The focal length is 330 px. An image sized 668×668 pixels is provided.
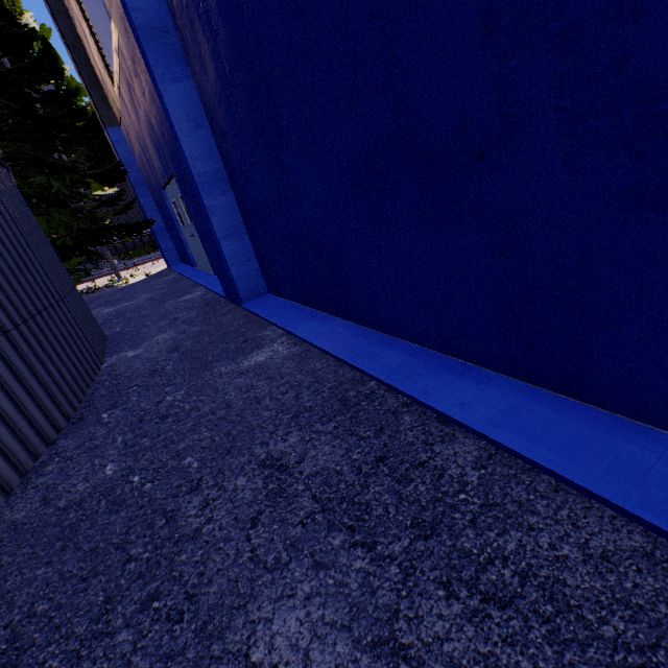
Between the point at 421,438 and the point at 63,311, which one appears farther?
the point at 63,311

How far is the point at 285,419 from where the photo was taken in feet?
7.85

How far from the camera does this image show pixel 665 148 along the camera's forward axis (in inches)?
44.5

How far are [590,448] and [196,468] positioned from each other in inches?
85.8

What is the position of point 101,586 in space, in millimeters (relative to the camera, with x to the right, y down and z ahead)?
(-1097, 1190, 1577)

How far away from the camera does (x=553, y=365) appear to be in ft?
5.94

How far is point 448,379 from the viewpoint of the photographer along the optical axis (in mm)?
2248

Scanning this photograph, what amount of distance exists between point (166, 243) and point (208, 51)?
11.1m

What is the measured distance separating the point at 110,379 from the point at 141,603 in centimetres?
321

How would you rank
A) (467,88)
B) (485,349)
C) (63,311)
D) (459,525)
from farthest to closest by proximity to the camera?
(63,311)
(485,349)
(467,88)
(459,525)

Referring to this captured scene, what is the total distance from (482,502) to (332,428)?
0.97 meters

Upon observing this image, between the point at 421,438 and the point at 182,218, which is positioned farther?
the point at 182,218

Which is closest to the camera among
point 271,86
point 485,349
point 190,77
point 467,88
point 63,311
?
point 467,88

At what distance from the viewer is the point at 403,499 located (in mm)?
1581

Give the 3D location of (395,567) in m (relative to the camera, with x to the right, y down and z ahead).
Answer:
(0.24, 0.92, 1.32)

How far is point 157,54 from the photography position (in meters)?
4.12

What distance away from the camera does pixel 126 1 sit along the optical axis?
3.87 m

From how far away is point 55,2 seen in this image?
1034 centimetres

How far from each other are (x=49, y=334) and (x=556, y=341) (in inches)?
179

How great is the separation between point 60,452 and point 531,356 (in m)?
3.62

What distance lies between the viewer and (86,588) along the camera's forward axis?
5.21 ft

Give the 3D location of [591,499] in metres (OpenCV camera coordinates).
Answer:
(1.05, 0.68, 1.36)

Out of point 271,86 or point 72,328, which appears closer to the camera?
point 271,86
